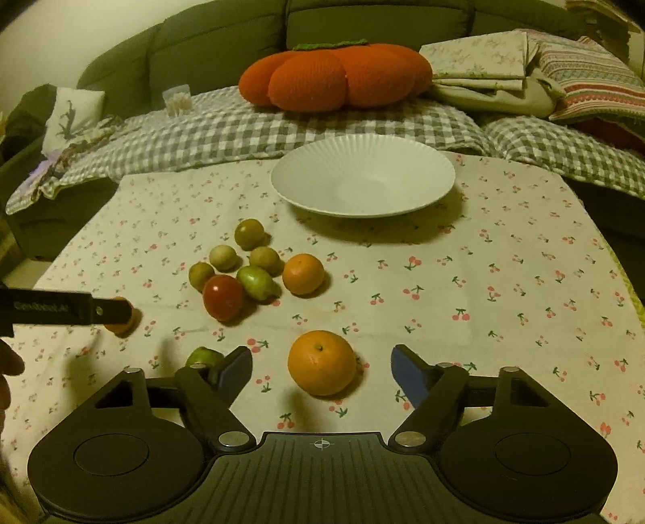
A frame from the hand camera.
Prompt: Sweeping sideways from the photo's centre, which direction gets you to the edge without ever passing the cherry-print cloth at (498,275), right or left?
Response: Left.

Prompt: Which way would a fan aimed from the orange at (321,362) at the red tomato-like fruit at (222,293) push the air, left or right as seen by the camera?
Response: Left.

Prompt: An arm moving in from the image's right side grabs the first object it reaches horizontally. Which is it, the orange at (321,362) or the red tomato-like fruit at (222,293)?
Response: The orange.

